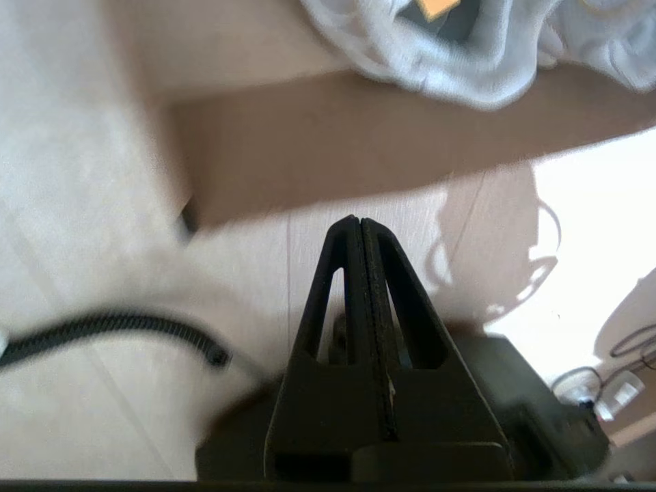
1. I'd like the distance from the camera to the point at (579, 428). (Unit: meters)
0.445 m.
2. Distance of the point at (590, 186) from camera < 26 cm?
No.
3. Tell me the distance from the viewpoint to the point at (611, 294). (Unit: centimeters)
75.2 cm.
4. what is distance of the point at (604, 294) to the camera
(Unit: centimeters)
74.1 cm.
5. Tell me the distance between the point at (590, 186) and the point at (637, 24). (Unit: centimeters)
31.0 cm.
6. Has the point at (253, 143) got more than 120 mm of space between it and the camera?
Yes.
